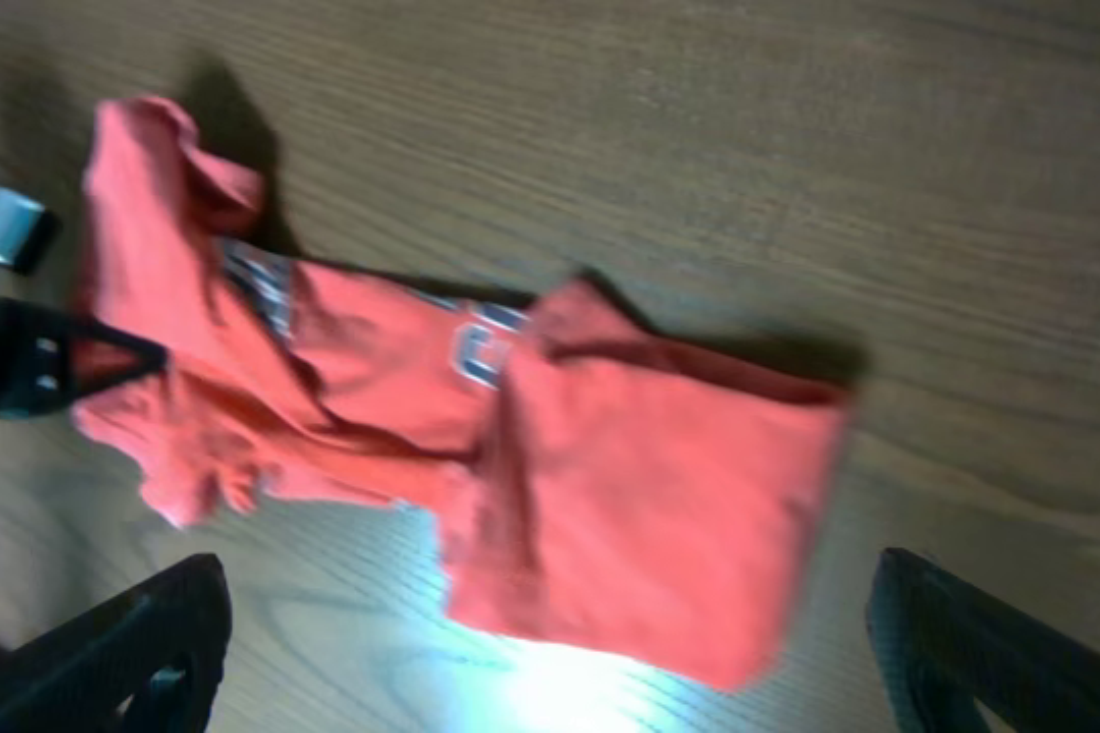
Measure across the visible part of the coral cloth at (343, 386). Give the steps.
True size: about 44.3 cm
Edges: (86, 275), (799, 582)
Size in pixels = sqrt((799 - 86)^2 + (582 - 275)^2) = 776 px
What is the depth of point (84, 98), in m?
0.424
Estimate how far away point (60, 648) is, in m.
0.068
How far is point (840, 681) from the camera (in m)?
0.328
